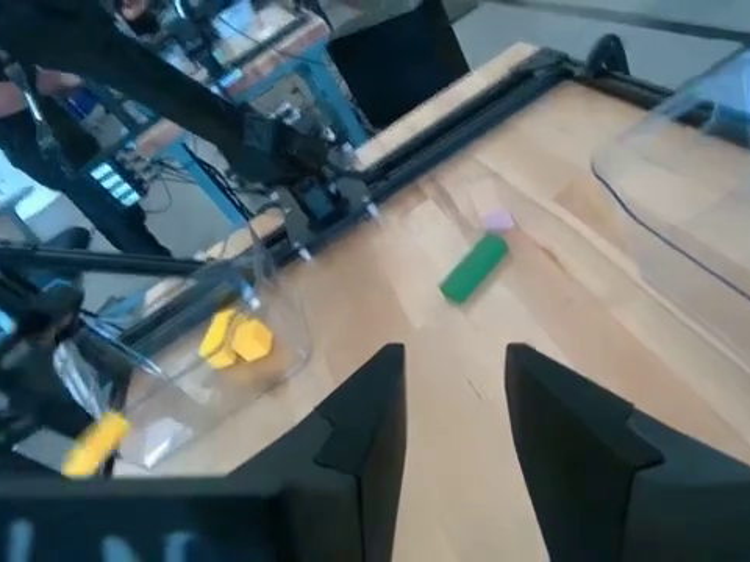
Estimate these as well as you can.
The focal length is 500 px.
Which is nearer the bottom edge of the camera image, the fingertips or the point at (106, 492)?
the point at (106, 492)

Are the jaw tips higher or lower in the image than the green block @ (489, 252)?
lower

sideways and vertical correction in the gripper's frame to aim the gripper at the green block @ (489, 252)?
0.067 m to the right; 0.093 m down

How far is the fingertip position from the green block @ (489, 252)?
around 0.385 m

